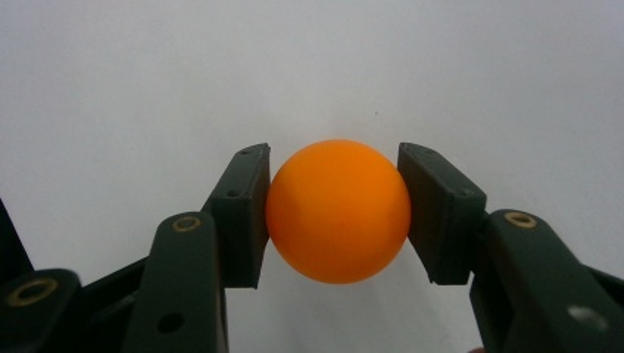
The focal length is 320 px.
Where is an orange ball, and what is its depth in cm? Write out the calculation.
Pixel: (339, 212)
Edge pixels: (338, 140), (338, 283)
Size in pixels = 283 - 140 = 143 px
Physical size ≈ 4.2 cm
Distance from the camera = focal length * physical size / size in pixels = 320 * 4.2 / 143 = 9.4 cm
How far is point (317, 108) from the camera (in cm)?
15.2
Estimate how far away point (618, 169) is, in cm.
13.3
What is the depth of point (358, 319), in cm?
14.2
